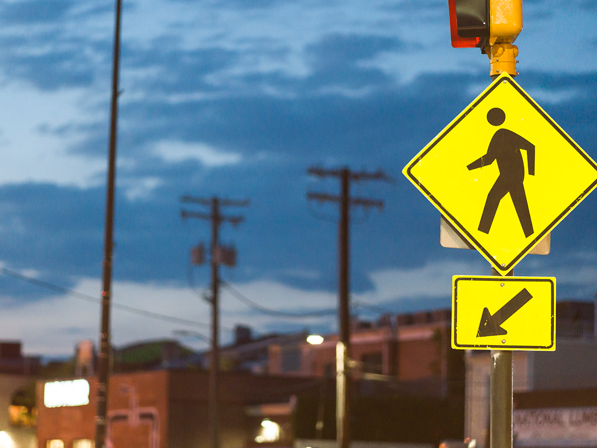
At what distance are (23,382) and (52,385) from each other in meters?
19.4

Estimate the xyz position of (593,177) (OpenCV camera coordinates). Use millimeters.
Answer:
(1405, -220, 5074)

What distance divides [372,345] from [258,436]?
49.8ft

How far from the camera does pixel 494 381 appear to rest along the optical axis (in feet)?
16.5

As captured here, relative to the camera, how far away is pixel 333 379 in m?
55.4

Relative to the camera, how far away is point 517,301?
490 cm

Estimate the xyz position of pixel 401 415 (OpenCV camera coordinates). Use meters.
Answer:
(5.06, 9.36, 51.75)

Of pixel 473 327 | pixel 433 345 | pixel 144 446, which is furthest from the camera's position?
pixel 433 345

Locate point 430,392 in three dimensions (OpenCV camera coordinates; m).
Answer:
(7.19, 9.16, 57.65)

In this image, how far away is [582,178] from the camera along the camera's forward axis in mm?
5076

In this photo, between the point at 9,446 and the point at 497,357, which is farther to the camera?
the point at 9,446

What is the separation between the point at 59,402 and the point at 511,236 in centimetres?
4733

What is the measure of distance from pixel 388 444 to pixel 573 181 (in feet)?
145

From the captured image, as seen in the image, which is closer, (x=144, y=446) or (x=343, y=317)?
(x=343, y=317)

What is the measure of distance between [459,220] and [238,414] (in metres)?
47.7

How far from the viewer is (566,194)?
199 inches

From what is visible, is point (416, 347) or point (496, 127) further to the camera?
point (416, 347)

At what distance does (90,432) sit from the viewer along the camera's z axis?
174ft

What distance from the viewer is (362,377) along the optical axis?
53.6 meters

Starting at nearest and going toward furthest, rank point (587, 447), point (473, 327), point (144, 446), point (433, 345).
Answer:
1. point (473, 327)
2. point (587, 447)
3. point (144, 446)
4. point (433, 345)

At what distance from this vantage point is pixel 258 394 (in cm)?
5306

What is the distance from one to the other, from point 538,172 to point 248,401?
48327 mm

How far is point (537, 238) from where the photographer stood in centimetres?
501
